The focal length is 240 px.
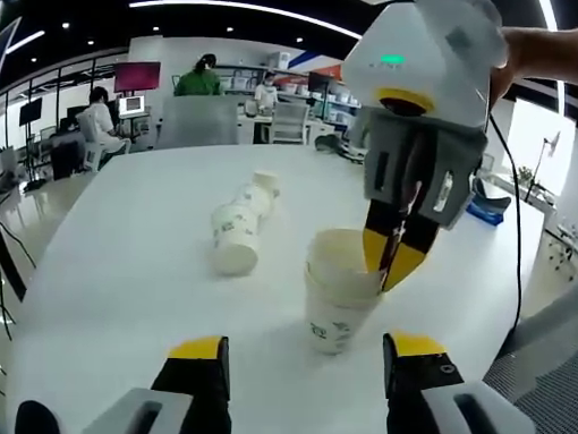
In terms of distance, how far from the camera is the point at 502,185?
231.1 centimetres

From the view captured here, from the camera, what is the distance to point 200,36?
338.1cm

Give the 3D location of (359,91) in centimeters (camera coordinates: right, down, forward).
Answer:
(3.3, -6.1, 10.0)

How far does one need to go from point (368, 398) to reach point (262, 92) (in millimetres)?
4048

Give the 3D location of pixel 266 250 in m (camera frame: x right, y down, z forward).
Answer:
(-0.034, 0.052, 0.364)

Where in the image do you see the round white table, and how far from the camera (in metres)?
[118, 295], 0.239 metres

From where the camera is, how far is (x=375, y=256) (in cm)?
17.0

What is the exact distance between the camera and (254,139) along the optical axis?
2930 millimetres

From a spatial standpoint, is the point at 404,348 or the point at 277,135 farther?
the point at 277,135

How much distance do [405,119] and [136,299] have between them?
32.9cm

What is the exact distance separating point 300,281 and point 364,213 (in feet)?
0.935

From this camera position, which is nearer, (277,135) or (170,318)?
(170,318)

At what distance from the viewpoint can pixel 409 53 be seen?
0.229ft

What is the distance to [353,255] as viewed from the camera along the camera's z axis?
0.667 ft

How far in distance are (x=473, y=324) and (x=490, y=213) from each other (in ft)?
1.826

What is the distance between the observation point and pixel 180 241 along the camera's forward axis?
1.189ft

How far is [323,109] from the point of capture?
3.746 metres

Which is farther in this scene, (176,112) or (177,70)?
(177,70)
